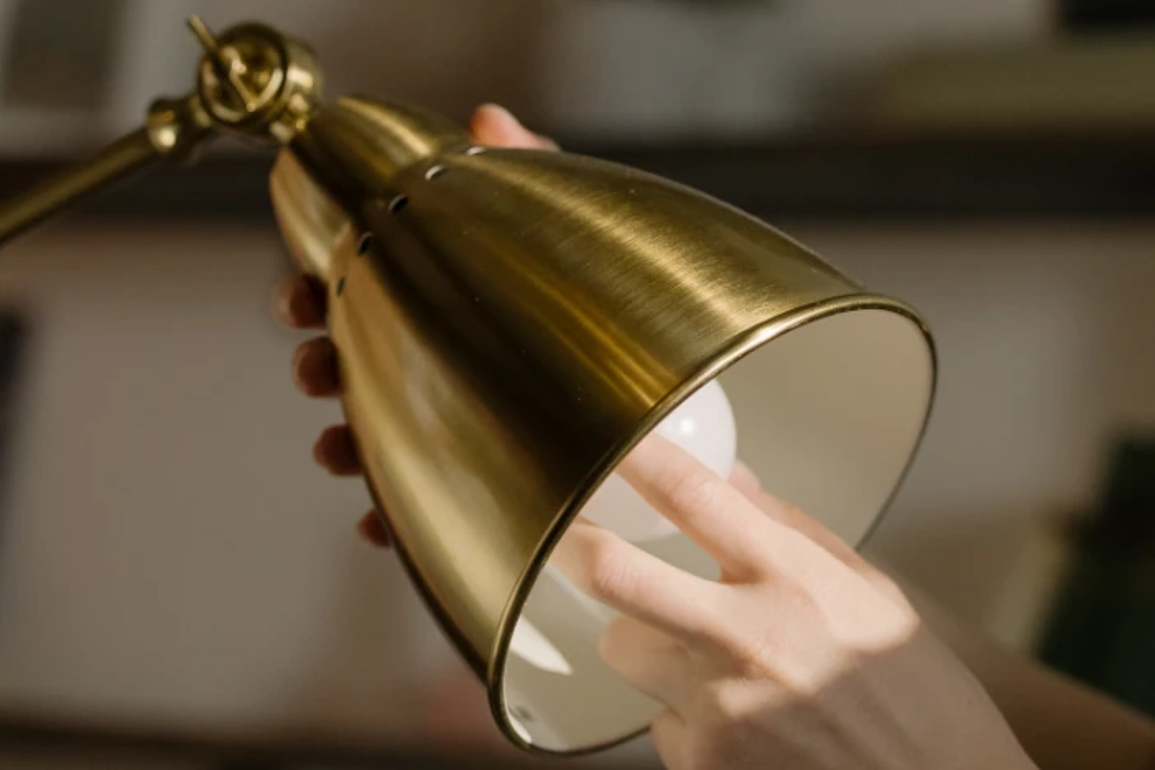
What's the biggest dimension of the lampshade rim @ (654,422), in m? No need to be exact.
In the real world, the longest dimension of the lampshade rim @ (654,422) is about 0.13 m.

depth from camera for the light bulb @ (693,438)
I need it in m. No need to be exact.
The light bulb @ (693,438) lies at roughly 0.39 m from the camera.

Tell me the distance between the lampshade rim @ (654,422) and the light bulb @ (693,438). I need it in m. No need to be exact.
Straight-line distance, the lampshade rim @ (654,422) to the light bulb @ (693,438): 0.08 m.

